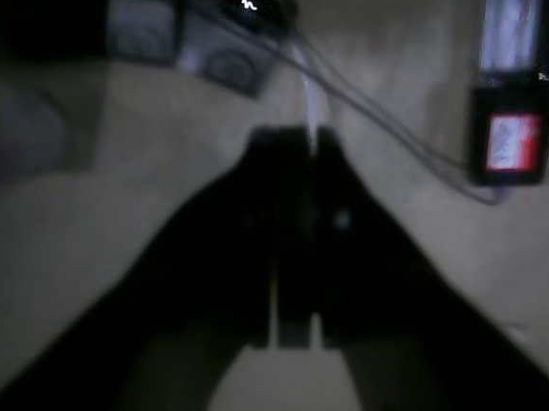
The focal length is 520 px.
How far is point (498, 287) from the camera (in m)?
0.78
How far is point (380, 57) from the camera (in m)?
0.64
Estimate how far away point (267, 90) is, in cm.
63.7
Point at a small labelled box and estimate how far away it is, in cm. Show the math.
Position in the image: (511, 110)
Endpoints: (509, 185), (512, 87)
Apparent span = √((512 − 509)² + (185 − 87)²) = 98 px
Actual span ≈ 12.5 cm
Distance = focal length × actual span / apparent span = 520 × 12.5 / 98 = 66.3 cm
